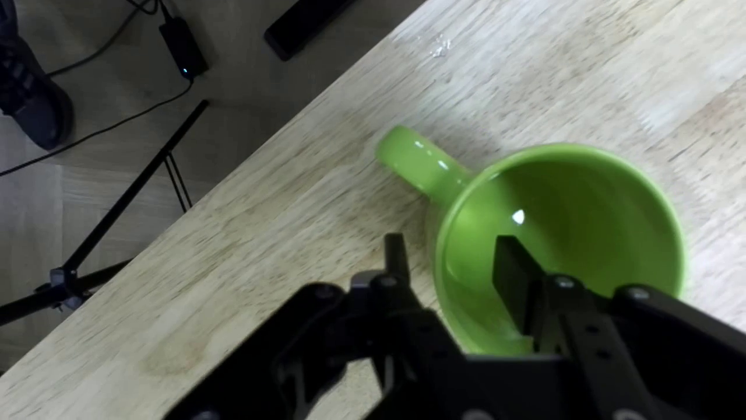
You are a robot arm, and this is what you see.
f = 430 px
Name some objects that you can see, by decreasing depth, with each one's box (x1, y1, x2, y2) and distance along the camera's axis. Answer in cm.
black shoe: [0, 0, 73, 150], 93.8 cm
black power adapter: [159, 6, 209, 80], 91.5 cm
black tripod: [0, 100, 209, 326], 56.7 cm

